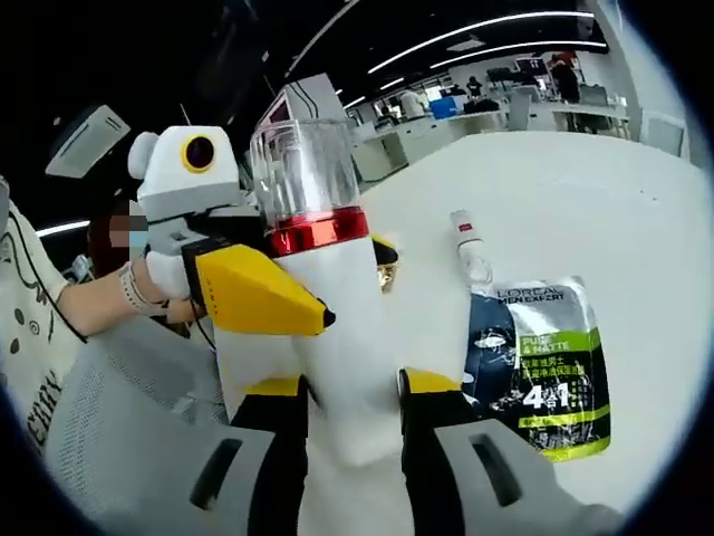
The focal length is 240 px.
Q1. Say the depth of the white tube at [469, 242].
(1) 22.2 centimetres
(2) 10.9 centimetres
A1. 1

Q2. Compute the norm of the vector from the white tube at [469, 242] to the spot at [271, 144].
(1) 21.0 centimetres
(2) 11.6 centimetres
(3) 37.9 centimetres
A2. 1

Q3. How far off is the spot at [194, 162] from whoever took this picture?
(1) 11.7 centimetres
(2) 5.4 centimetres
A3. 1

